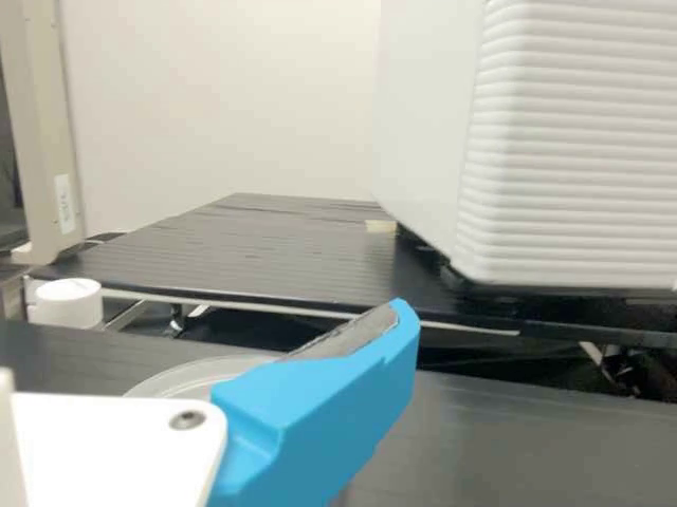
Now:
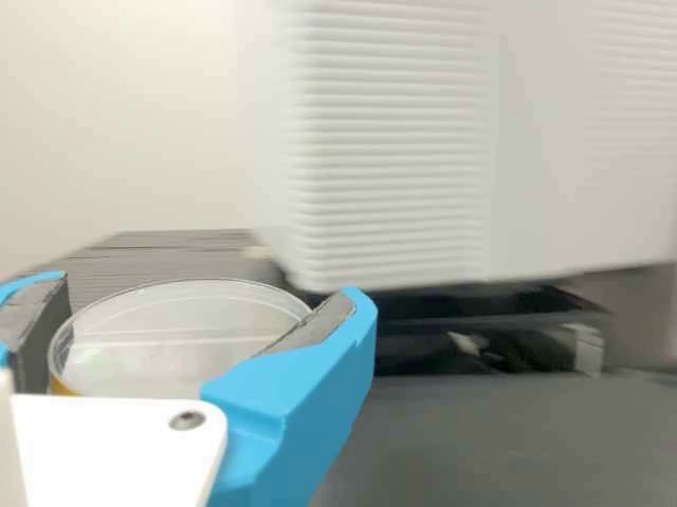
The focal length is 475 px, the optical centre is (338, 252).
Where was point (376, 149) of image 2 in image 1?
[577, 122]
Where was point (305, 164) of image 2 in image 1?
[488, 134]
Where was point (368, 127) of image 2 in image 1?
[573, 95]
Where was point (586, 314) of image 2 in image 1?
out of view
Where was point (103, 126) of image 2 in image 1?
[228, 87]
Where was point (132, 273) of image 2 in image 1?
[255, 235]
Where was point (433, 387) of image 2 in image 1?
[623, 409]
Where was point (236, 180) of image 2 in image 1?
[350, 150]
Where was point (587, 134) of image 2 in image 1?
out of view
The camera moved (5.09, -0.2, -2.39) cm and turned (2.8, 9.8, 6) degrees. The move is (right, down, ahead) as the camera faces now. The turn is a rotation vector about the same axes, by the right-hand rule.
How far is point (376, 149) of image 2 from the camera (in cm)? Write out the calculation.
Same point in image 1: (577, 122)
Lens distortion: small
Without the rotation = (577, 122) rotated by (-2.8, -9.8, -6) degrees = (468, 136)
Shift in x = 468 − 376 = 92 px
Pixels from centre = 468 − 338 = 130 px
Depth = (focal length × move right − pixels from centre × move ahead) / shift = (475 × 5.09 − 130 × (-2.39)) / 92 = (2417.75 − (-310.7)) / 92 = 2728.45 / 92 = 29.7 cm
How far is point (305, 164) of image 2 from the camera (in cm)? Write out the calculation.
Same point in image 1: (488, 134)
Lens distortion: small
Without the rotation = (488, 134) rotated by (-2.8, -9.8, -6) degrees = (390, 152)
Shift in x = 390 − 305 = 85 px
Pixels from centre = 390 − 338 = 52 px
Depth = (focal length × move right − pixels from centre × move ahead) / shift = (475 × 5.09 − 52 × (-2.39)) / 85 = (2417.75 − (-124.28)) / 85 = 2542.03 / 85 = 29.9 cm
